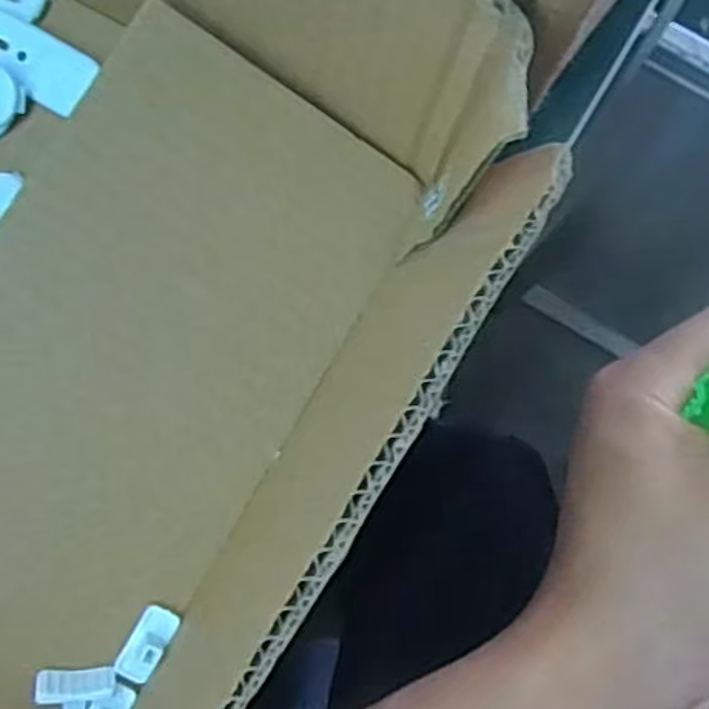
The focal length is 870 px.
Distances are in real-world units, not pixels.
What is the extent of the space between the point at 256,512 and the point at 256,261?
7.1 centimetres

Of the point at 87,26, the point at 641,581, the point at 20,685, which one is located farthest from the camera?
the point at 87,26

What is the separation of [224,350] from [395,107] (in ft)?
0.28

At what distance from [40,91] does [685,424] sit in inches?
8.25

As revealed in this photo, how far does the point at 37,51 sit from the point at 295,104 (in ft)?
0.28

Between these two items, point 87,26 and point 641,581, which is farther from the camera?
point 87,26

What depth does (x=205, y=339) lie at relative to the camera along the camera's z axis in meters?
0.24

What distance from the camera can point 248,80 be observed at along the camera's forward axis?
0.785ft

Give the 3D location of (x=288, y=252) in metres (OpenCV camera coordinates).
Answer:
(-0.019, -0.029, 0.245)

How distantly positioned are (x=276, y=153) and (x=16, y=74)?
8.6cm

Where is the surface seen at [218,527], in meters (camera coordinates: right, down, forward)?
(-0.038, 0.048, 0.243)

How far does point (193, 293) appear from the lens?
24.0cm

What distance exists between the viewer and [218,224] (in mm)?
240

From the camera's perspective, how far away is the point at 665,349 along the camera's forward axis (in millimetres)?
242

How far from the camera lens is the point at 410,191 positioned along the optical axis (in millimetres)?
253

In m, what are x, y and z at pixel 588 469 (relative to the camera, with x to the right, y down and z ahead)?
(0.063, 0.031, 0.238)

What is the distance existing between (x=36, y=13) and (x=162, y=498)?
15.5 centimetres

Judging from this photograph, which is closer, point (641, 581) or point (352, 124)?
point (641, 581)

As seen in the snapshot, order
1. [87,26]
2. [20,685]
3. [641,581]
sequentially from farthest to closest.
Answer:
[87,26] → [20,685] → [641,581]

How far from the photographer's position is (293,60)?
0.24 meters

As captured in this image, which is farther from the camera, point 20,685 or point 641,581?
point 20,685

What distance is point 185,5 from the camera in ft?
0.77

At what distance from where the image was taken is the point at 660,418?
0.766 ft
